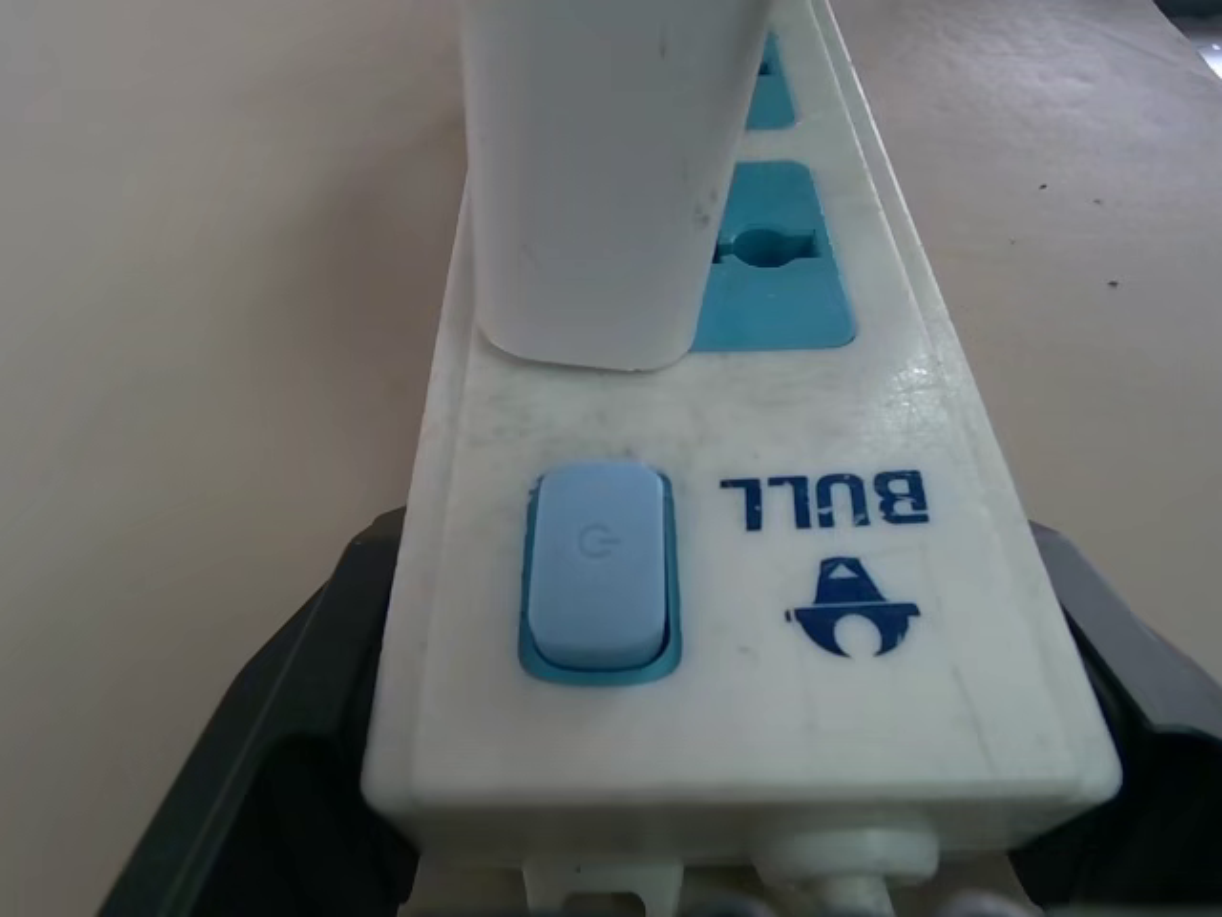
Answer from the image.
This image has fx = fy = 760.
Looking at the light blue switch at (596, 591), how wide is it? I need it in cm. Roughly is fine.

about 1 cm

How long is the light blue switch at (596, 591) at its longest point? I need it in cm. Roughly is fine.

about 2 cm

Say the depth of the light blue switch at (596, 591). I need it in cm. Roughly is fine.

about 6 cm

